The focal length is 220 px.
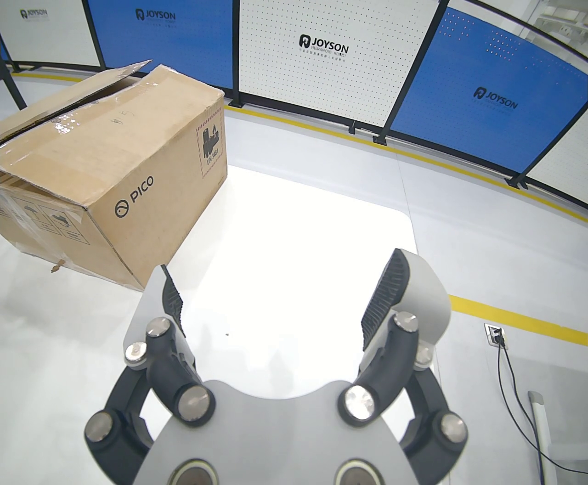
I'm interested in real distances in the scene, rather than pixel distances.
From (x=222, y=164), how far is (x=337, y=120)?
220.7 cm

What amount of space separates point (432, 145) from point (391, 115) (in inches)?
21.66

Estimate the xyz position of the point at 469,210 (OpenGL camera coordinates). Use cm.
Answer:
(150.0, 28.8, -173.3)

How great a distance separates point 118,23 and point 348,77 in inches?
86.28

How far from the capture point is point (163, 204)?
0.294 meters

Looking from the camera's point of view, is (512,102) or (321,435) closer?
(321,435)

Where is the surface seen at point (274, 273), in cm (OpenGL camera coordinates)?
(-1.8, -4.7, -36.3)

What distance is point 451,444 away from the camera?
61 millimetres

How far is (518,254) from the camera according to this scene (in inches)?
58.91

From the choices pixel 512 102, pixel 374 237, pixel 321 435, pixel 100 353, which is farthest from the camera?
pixel 512 102

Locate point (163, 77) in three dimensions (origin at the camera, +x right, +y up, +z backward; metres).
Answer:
(-0.189, 0.263, -0.330)

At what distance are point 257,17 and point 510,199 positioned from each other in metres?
2.793

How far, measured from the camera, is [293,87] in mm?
2078

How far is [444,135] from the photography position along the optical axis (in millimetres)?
2079

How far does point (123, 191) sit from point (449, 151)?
2852 mm

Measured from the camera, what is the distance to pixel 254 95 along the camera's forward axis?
220.6 cm

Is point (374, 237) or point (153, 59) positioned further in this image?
point (153, 59)

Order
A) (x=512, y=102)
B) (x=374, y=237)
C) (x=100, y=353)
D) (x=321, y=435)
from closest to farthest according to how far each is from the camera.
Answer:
1. (x=321, y=435)
2. (x=100, y=353)
3. (x=374, y=237)
4. (x=512, y=102)

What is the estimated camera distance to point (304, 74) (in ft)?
6.472

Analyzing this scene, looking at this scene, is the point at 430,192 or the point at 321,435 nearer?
the point at 321,435

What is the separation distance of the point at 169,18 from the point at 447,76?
96.67 inches

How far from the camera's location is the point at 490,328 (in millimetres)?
1078

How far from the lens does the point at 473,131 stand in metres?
1.978
